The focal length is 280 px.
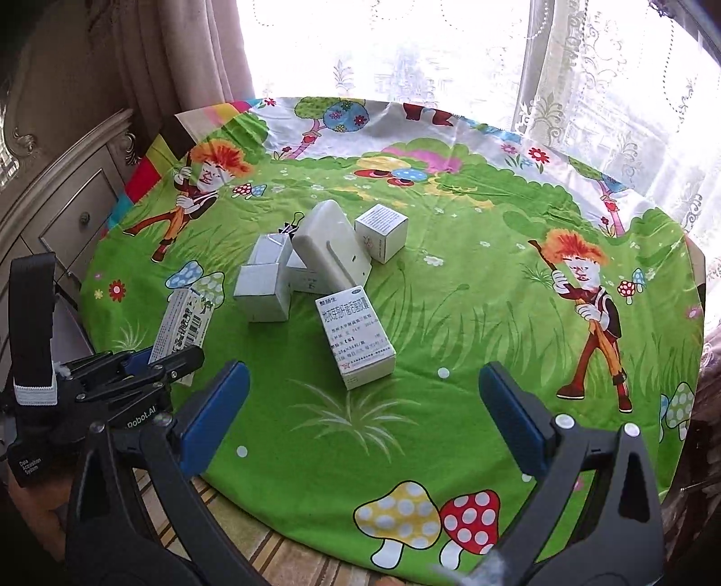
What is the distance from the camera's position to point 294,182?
0.41 metres

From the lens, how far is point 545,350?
220 millimetres

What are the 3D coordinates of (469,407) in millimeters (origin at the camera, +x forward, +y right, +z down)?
(195, 84, 103)

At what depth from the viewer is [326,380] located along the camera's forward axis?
0.21 metres

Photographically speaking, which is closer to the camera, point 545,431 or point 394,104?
point 545,431

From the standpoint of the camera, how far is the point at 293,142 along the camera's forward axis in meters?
0.49

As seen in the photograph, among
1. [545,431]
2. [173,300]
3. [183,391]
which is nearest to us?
[545,431]

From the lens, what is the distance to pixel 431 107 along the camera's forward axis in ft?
1.60

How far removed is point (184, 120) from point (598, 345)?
2.286ft

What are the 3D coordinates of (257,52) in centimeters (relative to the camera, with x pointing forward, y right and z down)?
(44.6, -25.1, -53.0)

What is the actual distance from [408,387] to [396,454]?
5.5cm

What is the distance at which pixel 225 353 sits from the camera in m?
0.23

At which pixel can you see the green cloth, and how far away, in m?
(451, 316), 0.248 m

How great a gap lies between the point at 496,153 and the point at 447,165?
105 millimetres

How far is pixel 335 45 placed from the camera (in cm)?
43.0

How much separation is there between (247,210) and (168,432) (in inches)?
14.05

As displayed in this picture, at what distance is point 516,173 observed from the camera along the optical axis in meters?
0.40

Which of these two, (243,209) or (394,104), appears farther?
(394,104)
